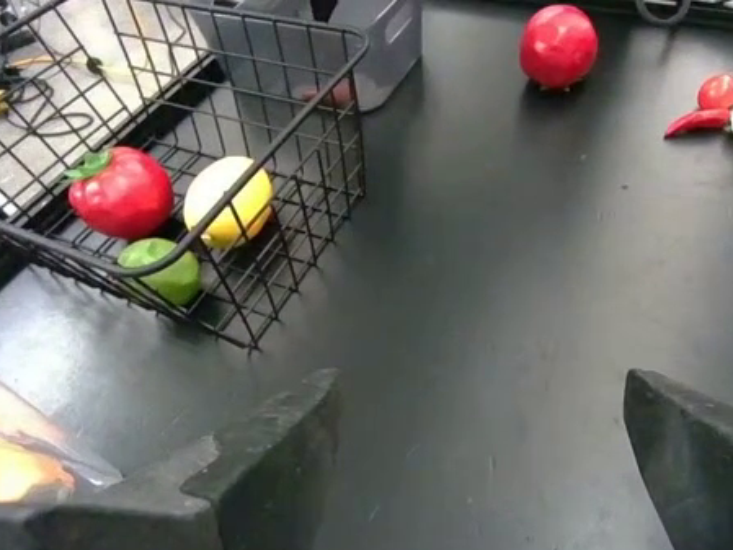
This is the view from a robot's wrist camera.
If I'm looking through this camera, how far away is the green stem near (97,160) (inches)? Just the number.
15.3
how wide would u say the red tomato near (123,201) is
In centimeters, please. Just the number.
6.6
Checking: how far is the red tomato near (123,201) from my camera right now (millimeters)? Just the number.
382
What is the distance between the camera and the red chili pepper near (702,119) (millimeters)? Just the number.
436
